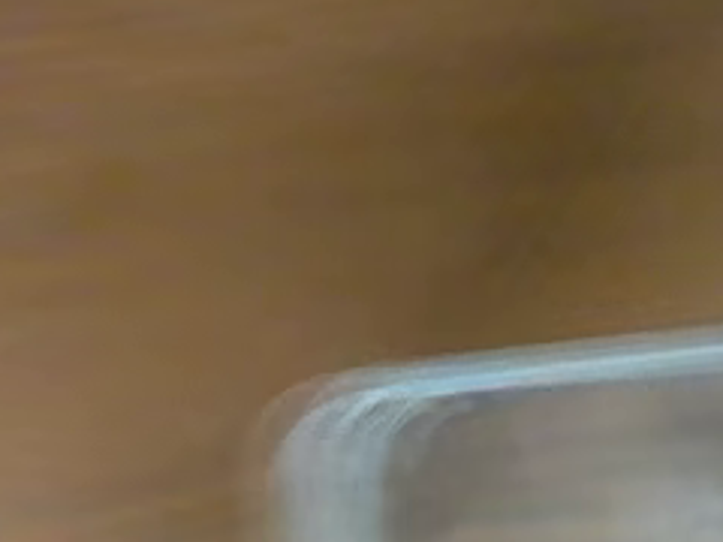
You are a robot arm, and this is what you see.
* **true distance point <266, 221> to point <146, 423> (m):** 0.073
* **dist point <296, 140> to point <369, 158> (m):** 0.024
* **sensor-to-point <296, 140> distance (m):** 0.317
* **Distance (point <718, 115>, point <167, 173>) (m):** 0.180
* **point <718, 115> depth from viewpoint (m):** 0.313
